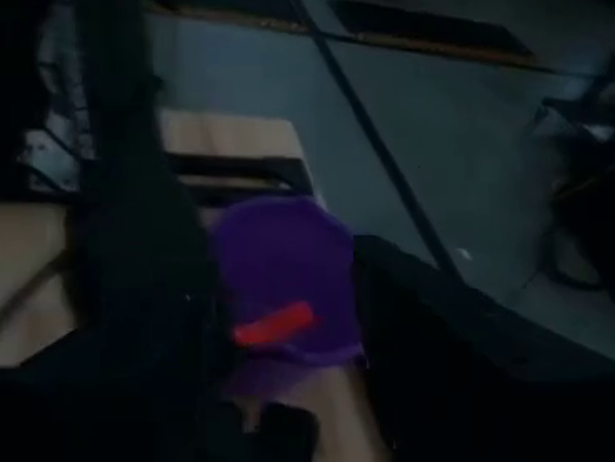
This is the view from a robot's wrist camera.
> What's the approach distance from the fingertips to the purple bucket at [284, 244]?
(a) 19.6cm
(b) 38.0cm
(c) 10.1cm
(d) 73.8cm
(b) 38.0cm
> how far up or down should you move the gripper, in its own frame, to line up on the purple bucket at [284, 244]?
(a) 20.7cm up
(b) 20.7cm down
(b) 20.7cm down
